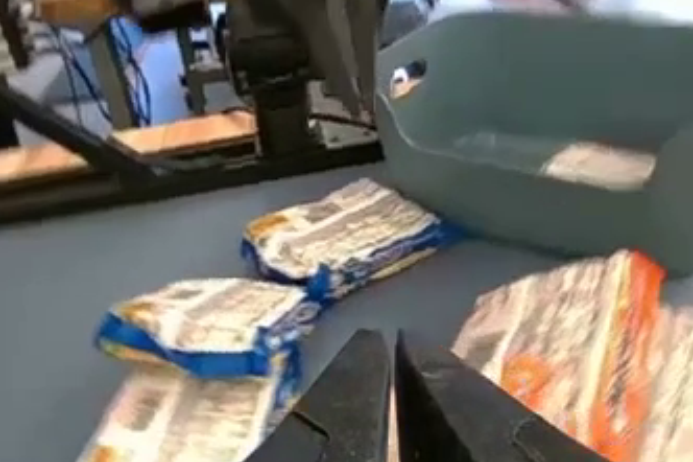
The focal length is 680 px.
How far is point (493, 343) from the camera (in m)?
0.36
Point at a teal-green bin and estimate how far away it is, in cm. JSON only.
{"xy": [543, 82], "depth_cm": 59.1}
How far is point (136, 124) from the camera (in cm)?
150.8
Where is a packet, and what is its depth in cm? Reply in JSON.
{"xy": [335, 243], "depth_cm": 48.0}
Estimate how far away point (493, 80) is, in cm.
61.5
